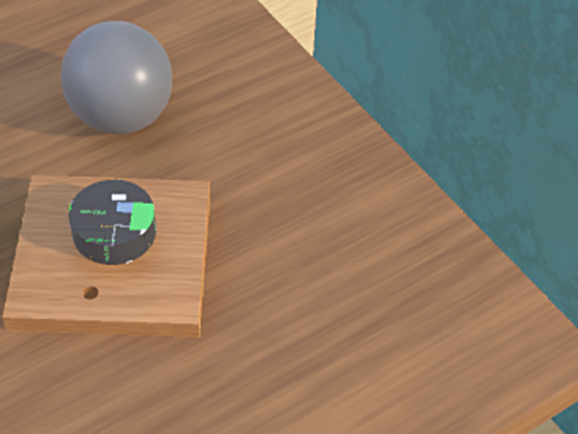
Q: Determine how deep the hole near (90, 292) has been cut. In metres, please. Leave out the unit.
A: 0.008
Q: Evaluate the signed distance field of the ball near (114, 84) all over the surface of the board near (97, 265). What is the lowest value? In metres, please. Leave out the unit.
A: 0.031
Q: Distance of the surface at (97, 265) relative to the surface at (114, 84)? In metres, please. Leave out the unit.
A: 0.108
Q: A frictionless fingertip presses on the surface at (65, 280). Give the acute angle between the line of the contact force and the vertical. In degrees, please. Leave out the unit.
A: 0
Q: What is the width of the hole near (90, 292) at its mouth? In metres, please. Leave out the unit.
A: 0.009
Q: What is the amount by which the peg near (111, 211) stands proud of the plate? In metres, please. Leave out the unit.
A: 0.018
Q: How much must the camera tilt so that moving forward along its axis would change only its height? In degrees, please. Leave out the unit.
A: 39
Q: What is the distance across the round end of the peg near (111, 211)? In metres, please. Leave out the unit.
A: 0.047
